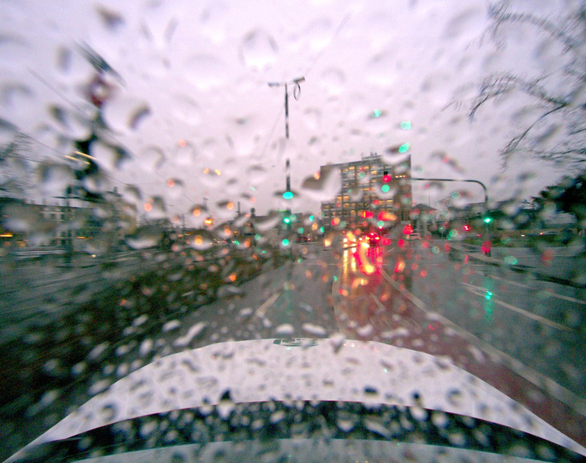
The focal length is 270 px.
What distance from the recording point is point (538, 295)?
23.0ft

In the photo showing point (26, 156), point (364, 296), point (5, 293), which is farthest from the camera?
point (364, 296)

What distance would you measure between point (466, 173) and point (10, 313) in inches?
2377

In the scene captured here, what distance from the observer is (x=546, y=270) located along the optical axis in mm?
10803

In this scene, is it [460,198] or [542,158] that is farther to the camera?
[460,198]

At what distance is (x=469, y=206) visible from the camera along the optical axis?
2005 inches

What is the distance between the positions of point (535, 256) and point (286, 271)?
1636 cm

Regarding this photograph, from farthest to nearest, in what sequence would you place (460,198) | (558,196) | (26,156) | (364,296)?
1. (460,198)
2. (558,196)
3. (364,296)
4. (26,156)

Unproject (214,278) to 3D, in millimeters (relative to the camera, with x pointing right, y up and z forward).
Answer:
(-2403, -1406, 8261)

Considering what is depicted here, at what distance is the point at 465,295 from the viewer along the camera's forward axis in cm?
703

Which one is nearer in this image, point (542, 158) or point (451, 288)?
point (451, 288)

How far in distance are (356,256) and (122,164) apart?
25.0 m

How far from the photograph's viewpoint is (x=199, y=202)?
23550 mm

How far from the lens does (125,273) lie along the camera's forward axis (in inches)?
685

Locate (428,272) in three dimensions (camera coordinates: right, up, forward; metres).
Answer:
(26.78, -8.13, 53.80)

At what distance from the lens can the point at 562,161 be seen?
14.7m

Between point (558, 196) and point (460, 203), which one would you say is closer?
point (558, 196)

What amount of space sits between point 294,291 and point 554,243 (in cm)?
3255

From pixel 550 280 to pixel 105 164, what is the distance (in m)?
13.7

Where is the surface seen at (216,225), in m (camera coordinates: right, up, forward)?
(-6.76, 0.52, 24.03)

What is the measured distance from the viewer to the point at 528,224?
7166cm

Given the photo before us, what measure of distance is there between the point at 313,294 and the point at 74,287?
2435cm

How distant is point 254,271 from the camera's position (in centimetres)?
1066
